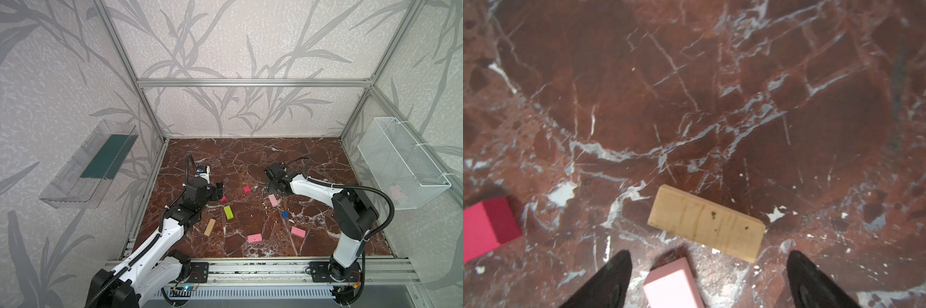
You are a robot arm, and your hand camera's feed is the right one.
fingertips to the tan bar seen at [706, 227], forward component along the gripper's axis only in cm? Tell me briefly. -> 2.6 centimeters along the approach axis.
